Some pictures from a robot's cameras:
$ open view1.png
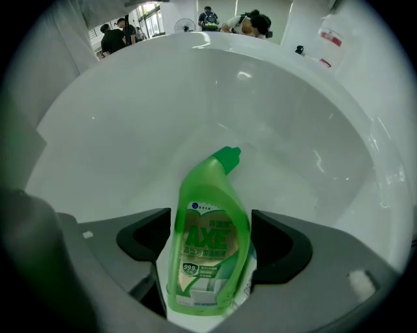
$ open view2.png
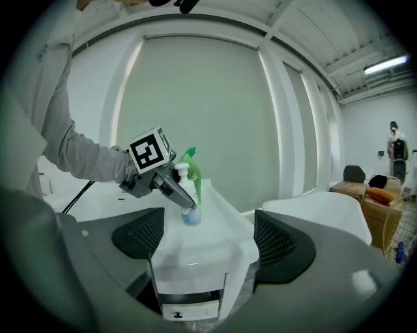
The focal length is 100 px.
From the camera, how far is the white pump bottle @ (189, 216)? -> Roughly 23 cm.
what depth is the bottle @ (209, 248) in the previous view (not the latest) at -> Roughly 7 cm.
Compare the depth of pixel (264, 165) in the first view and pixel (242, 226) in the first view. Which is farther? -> Pixel (264, 165) in the first view.
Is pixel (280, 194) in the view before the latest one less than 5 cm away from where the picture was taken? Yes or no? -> No.
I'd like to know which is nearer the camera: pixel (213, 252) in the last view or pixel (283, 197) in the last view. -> Pixel (213, 252) in the last view.
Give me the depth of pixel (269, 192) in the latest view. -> Roughly 88 cm.
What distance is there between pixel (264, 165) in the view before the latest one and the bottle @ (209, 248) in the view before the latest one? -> Roughly 14 cm.
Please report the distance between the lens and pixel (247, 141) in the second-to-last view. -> Roughly 16 cm.
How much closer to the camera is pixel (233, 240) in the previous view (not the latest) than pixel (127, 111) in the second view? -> 53 cm.
